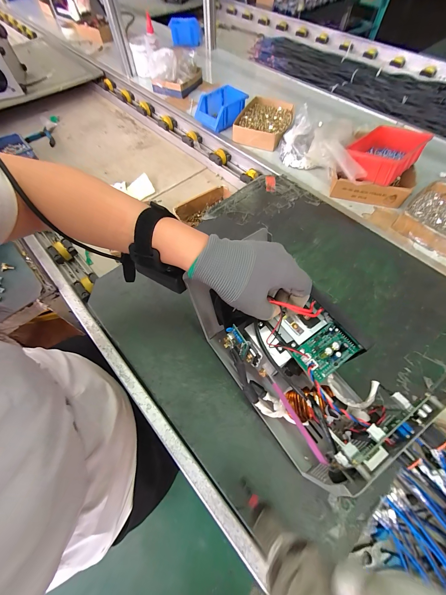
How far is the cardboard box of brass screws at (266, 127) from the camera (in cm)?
78.8
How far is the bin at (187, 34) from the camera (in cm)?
108.1
